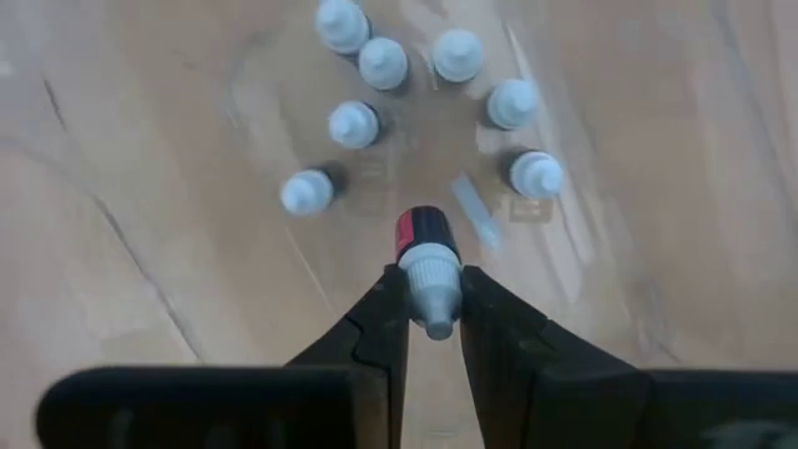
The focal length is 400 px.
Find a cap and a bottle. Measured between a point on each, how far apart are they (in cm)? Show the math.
Cap: pixel (383, 57), depth ≈ 14.2 cm
Bottle: pixel (353, 120), depth ≈ 14.9 cm
Offset in the image plane ≈ 2.3 cm
Depth offset = 14.9 − 14.2 = 0.7 cm
Straight-line distance = √(offset in the image plane² + depth offset²) = √(2.3² + 0.7²) = 2.4 cm
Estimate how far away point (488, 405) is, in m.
0.088
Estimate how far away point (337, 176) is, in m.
0.199
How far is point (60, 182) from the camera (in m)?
0.215
